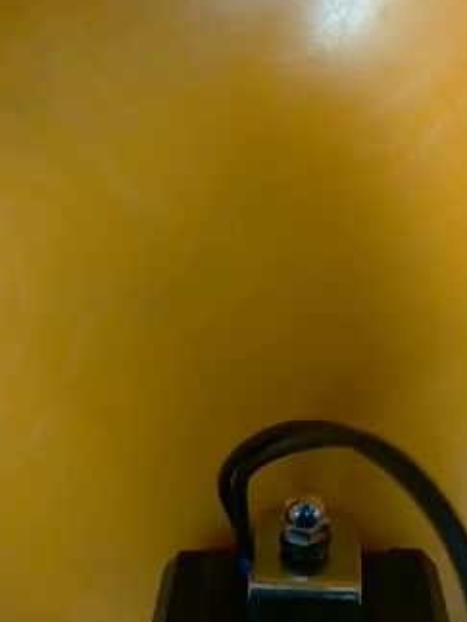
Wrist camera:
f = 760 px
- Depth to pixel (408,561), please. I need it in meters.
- I'd say 0.100 m.
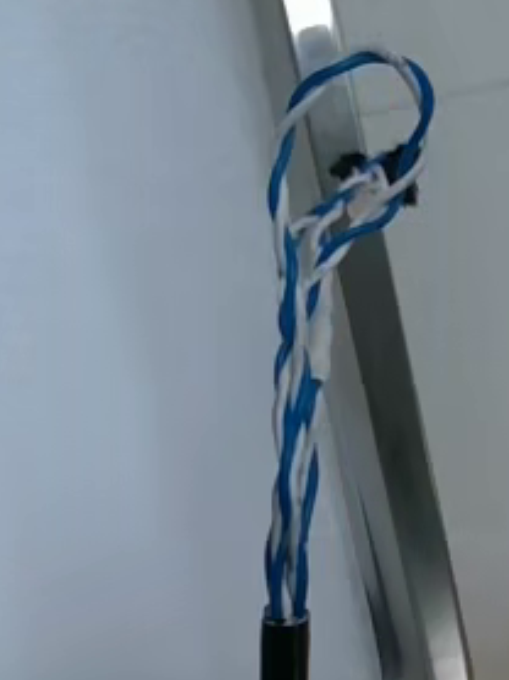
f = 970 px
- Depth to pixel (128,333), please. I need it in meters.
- I'd say 0.251 m.
